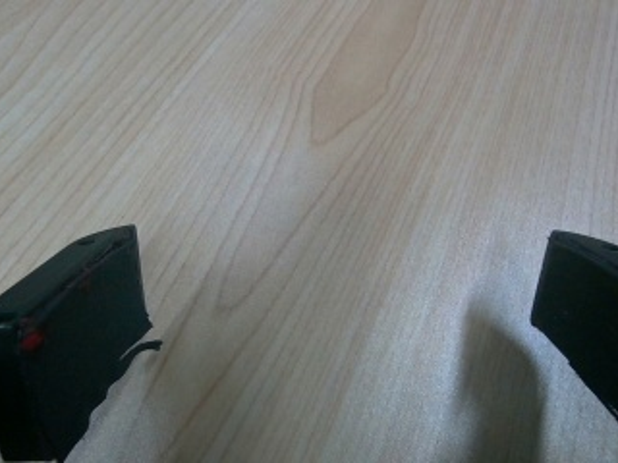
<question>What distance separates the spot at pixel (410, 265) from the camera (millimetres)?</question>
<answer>109 millimetres</answer>
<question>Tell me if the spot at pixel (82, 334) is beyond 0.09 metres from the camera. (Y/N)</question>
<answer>N</answer>
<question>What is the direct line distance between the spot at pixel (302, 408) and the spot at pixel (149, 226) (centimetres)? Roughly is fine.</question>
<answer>6 centimetres</answer>
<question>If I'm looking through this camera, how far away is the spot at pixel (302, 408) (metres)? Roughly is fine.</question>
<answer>0.09 metres</answer>
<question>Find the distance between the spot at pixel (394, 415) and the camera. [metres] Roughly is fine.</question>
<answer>0.09 metres</answer>
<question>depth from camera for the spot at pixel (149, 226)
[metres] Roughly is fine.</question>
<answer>0.11 metres</answer>
